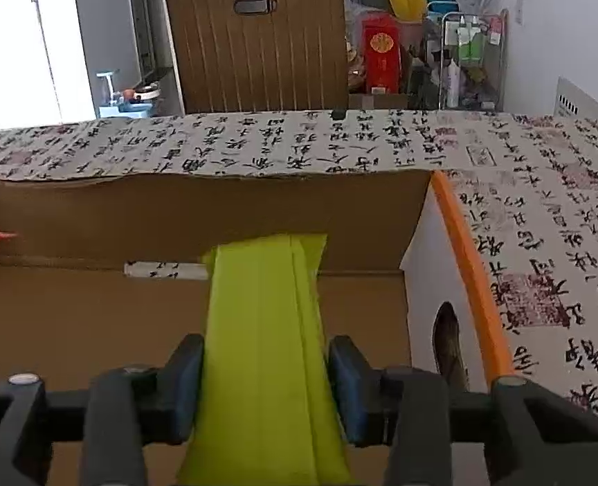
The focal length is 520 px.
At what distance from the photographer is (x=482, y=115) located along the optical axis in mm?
548

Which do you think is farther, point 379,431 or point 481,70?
point 481,70

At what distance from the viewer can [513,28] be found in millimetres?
1636

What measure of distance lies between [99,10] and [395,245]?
291.1 cm

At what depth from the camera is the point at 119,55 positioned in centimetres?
293.1

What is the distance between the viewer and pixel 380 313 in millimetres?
280

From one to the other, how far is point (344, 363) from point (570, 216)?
0.321 m

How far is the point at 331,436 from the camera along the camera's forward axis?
10.4cm

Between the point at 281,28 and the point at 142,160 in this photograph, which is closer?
the point at 142,160

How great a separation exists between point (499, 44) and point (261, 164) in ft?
5.427

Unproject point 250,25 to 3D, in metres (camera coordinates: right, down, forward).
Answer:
(-0.099, -0.458, 1.019)

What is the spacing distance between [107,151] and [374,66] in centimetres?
138.0

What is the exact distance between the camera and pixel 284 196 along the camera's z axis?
28.4 cm

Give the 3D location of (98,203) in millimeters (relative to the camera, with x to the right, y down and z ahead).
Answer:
(-122, -23, 297)

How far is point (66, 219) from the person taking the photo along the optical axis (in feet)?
1.003

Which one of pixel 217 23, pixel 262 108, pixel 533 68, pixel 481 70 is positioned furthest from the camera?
pixel 481 70

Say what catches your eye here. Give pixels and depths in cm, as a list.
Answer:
- lime-green packet (266, 349): 12.6 cm

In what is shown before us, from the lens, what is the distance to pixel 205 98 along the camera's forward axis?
3.499ft
